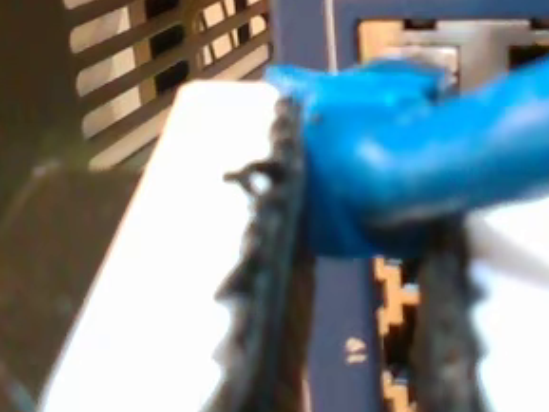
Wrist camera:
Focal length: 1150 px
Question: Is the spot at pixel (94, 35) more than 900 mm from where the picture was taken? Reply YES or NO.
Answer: NO

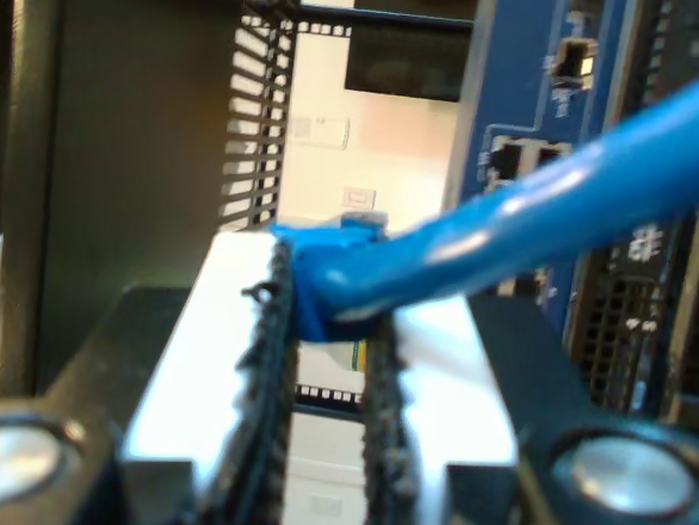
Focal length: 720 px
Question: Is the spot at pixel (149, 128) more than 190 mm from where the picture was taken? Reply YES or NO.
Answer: YES

